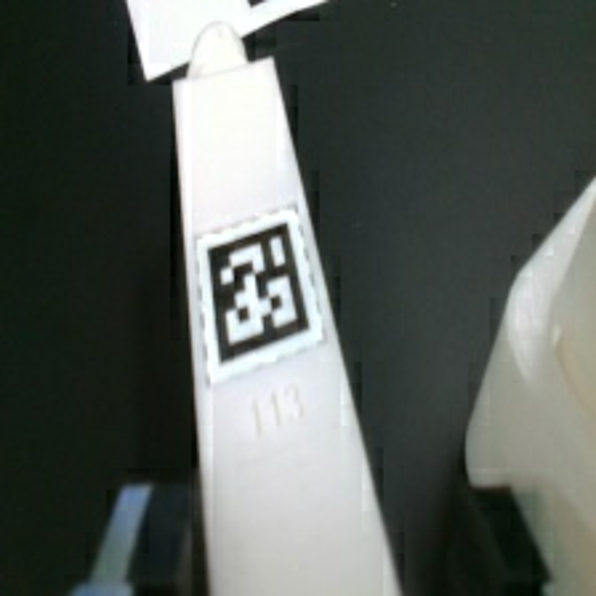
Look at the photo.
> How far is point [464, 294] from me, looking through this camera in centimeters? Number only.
13.5
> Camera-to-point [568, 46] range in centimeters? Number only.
18.8
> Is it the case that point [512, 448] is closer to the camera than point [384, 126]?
yes
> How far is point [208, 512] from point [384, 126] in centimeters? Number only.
12.0
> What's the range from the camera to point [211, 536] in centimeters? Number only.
7.4
